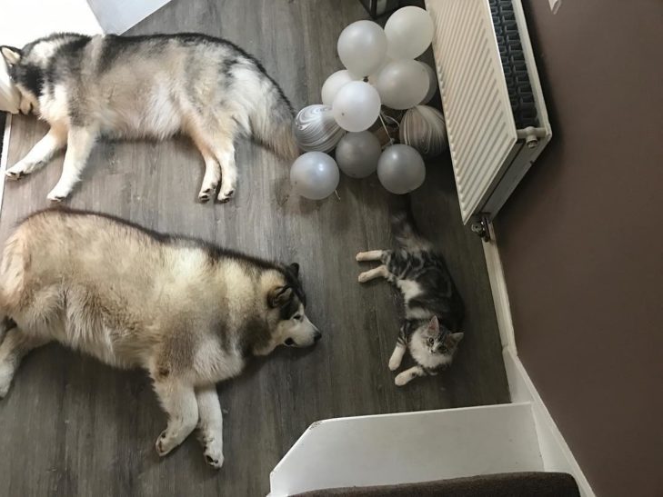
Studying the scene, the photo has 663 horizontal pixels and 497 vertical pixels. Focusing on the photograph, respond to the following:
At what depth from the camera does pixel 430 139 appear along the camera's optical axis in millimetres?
2332

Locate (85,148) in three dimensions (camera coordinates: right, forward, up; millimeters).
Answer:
(-1243, 2518, 505)

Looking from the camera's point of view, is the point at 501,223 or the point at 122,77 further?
the point at 122,77

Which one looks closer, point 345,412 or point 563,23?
point 563,23

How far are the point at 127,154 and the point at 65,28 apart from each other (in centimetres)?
80

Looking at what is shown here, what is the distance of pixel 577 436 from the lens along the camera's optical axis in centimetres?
165

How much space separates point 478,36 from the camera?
5.99ft

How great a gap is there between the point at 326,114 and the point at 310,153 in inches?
8.1

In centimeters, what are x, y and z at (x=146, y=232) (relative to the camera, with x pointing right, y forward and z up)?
(-77, 209, 7)

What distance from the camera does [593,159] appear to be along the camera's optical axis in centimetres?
143

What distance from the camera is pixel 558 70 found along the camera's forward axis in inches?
62.2

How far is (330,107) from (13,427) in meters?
1.97

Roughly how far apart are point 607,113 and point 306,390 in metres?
1.52

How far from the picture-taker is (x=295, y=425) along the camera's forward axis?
2082 millimetres

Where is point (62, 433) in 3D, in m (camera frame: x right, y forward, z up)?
(-1.12, 2.08, -0.77)

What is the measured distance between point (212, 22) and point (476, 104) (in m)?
1.75

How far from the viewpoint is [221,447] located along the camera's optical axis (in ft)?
6.59

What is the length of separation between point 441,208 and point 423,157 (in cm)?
26

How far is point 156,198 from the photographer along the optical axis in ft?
8.17

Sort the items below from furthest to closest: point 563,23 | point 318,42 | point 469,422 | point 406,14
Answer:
point 318,42 → point 406,14 → point 469,422 → point 563,23

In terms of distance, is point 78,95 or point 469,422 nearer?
point 469,422

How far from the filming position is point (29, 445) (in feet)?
6.76

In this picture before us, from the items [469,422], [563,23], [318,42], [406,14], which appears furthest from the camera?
[318,42]
